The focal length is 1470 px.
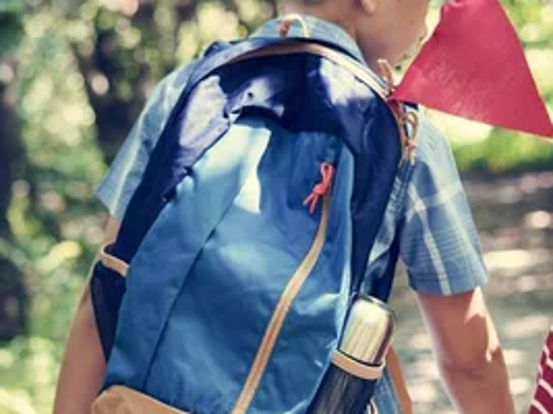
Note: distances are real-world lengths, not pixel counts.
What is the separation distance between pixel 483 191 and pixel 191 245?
51.9ft

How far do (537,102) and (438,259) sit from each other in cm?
32

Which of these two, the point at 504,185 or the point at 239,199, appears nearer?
the point at 239,199

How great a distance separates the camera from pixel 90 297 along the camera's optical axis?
2.48m

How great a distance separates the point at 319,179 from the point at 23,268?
6.14 metres

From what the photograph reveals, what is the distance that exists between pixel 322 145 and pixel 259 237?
0.56 feet

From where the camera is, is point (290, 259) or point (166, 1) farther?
point (166, 1)

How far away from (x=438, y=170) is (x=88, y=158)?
398 inches

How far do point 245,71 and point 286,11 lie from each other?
8.7 inches

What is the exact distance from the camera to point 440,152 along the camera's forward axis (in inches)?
94.4

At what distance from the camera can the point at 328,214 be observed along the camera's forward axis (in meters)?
2.19

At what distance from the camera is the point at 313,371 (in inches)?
84.6

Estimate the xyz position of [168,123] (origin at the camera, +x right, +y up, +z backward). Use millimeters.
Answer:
(-168, 130, -2300)

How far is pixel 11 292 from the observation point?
8179 millimetres

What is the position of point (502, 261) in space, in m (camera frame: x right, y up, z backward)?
(1.92, -0.47, -12.44)

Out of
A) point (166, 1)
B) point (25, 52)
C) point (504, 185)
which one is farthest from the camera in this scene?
point (504, 185)

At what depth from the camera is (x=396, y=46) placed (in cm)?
248

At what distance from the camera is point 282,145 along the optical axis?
2.24 metres

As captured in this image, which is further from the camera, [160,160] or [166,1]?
[166,1]

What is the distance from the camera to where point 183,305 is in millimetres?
2168

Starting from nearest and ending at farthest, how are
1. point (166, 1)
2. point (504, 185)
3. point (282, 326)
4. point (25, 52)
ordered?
point (282, 326) < point (25, 52) < point (166, 1) < point (504, 185)

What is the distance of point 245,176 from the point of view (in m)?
2.20

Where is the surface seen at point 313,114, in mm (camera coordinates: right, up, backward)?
(57, 141, -2246)
